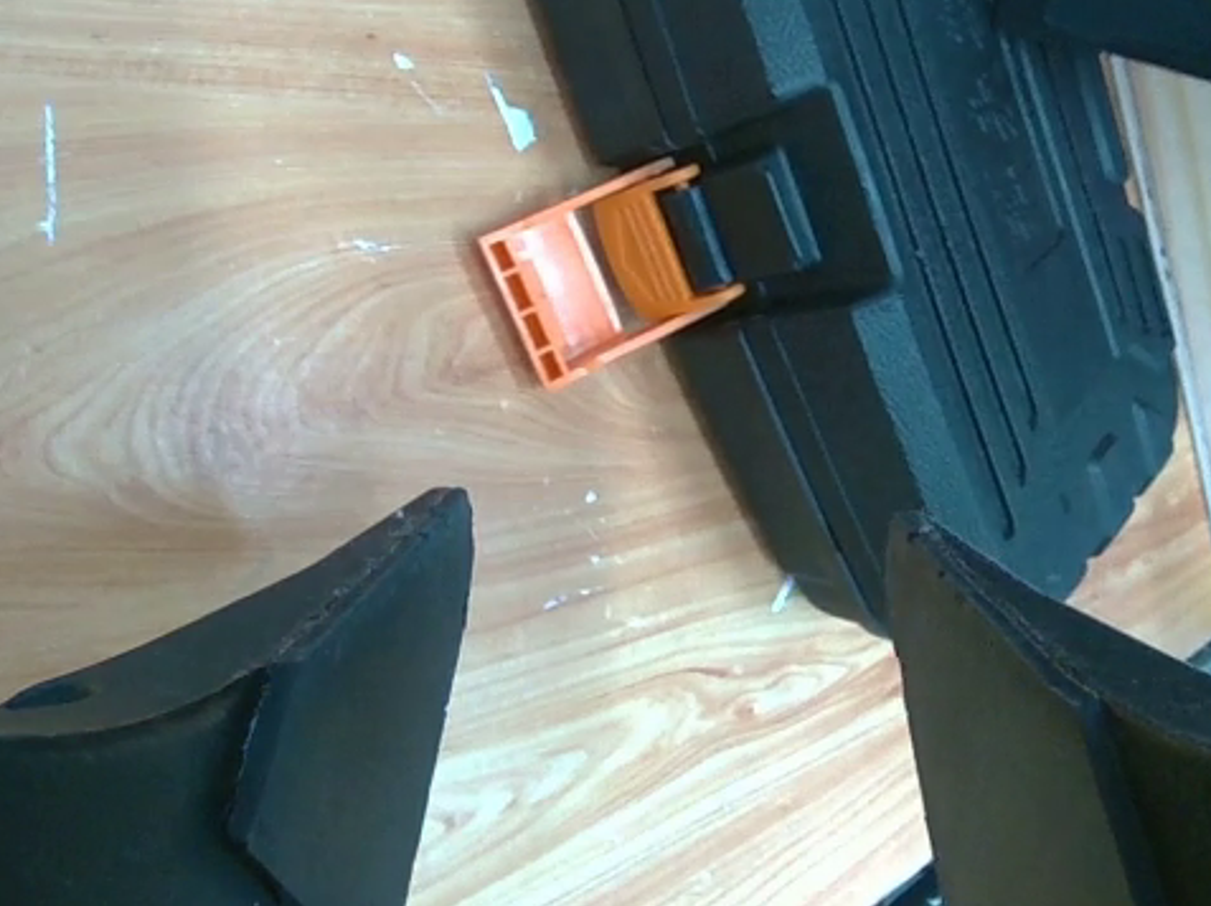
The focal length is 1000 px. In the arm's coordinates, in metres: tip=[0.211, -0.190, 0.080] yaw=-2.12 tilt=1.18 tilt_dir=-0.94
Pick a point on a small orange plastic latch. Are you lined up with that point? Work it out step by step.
Small orange plastic latch: pixel (544, 265)
Spot straight below the gripper: (438, 526)
Gap right in the picture ≈ 0.017 m
Gap up in the picture ≈ 0.057 m
Picture right, in the arm's axes = (cos(yaw), sin(yaw)) = (cos(-2.12), sin(-2.12)) = (-0.522, -0.853)
Picture up, in the arm's axes = (-sin(yaw), cos(yaw)) = (0.853, -0.522)
Move = gap right × picture right + gap up × picture up = 0.017 × (-0.522, -0.853) + 0.057 × (0.853, -0.522) = (0.040, -0.044) m
New position = tip + move = (0.211, -0.190) + (0.040, -0.044) = (0.251, -0.234) m
Length of the move = √(0.040² + (-0.044)²) = 0.059 m
Lined up (within 0.02 m)? 0.059 ≥ 0.02, so no
